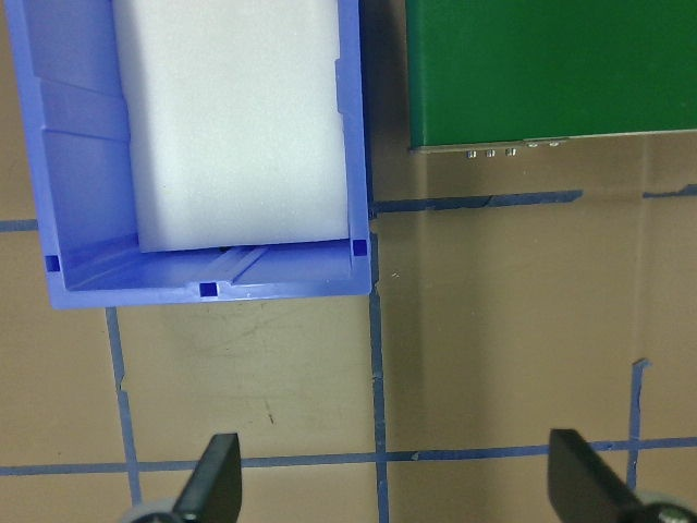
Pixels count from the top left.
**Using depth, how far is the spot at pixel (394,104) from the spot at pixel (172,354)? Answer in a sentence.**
The Euclidean distance from the spot at pixel (394,104) to the spot at pixel (172,354) measures 304 mm.

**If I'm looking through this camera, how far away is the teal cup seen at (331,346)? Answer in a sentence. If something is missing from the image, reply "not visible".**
not visible

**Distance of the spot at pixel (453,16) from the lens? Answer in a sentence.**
From the lens, the spot at pixel (453,16) is about 347 mm away.

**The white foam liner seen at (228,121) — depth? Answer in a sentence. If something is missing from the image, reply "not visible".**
The white foam liner seen at (228,121) has a depth from the camera of 400 mm.

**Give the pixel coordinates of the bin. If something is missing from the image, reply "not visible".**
(206,286)

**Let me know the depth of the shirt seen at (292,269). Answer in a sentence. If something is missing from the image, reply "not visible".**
not visible

